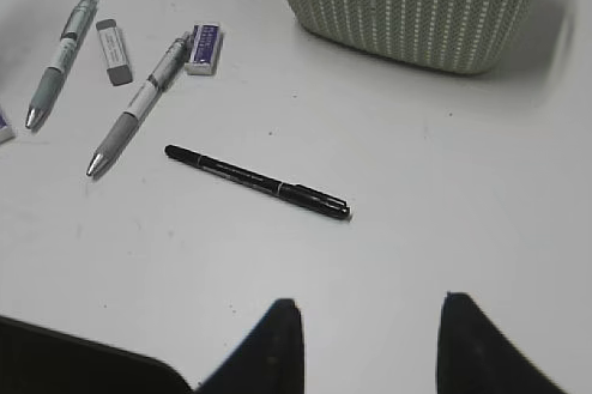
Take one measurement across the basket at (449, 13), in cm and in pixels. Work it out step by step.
True size ≈ 17.2 cm
Edge pixels: (296, 14), (526, 14)
Size in pixels = 526 - 296 = 230 px
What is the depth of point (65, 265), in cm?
36.3
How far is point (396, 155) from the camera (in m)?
0.408
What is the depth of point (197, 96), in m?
0.436
